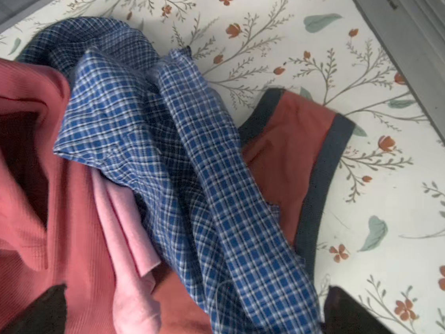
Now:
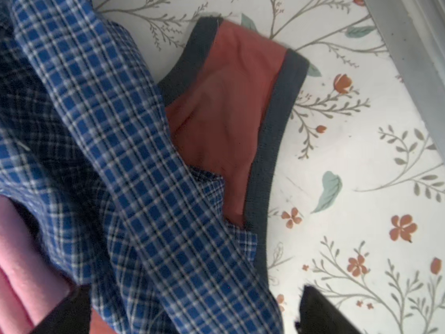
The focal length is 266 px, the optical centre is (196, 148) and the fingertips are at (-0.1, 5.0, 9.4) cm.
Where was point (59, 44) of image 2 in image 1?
[184, 97]
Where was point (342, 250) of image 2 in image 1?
[388, 291]
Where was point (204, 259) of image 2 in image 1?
[261, 240]
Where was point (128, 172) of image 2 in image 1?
[217, 173]
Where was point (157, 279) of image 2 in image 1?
[228, 247]
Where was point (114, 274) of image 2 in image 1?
[196, 248]
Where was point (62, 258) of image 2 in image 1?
[166, 228]
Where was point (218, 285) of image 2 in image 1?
[270, 261]
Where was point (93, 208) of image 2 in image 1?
[186, 203]
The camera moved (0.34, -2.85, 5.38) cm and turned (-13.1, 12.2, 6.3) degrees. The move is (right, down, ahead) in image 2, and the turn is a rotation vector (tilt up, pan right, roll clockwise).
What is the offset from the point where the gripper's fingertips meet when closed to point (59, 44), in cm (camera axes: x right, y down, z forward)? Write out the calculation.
Match in image 1: (184, 97)
Lens distortion: small
With the camera's turn undone = (184, 97) rotated by (13.1, -12.2, -6.3) degrees = (113, 32)
Parallax in x = 113 − 59 = 54 px
Pixels from centre = 113 − 196 = -83 px
Depth = (focal length × move right − pixels from centre × move ahead) / parallax = (266 × 0.34 − (-83) × 5.38) / 54 = (90.44 − (-446.54)) / 54 = 536.98 / 54 = 9.9 cm
Right of the camera ≈ -5.1 cm
Down from the camera ≈ -3.6 cm
Offset = (right, down, depth) − fingertips = (-5.1, -3.6, 9.9) − (-0.1, 5.0, 9.4) = (-5.0, -8.6, 0.5) cm
Between the fingers? no
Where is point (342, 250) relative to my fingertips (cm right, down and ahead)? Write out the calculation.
Match in image 1: (388, 291)
Lens distortion: small
With the camera's turn undone = (388, 291) rotated by (13.1, -12.2, -6.3) degrees = (310, 194)
Parallax in y = 194 − 250 = -56 px
Pixels from centre = 194 − 148 = 46 px
Depth = (focal length × move down − pixels from centre × move ahead) / parallax = (266 × (-2.85) − 46 × 5.38) / (-56) = (-758.1 − 247.48) / (-56) = -1005.58 / (-56) = 18.0 cm
Right of the camera ≈ 9.9 cm
Down from the camera ≈ 6.4 cm
Offset = (right, down, depth) − fingertips = (9.9, 6.4, 18.0) − (-0.1, 5.0, 9.4) = (10.0, 1.4, 8.6) cm
Between the fingers? no
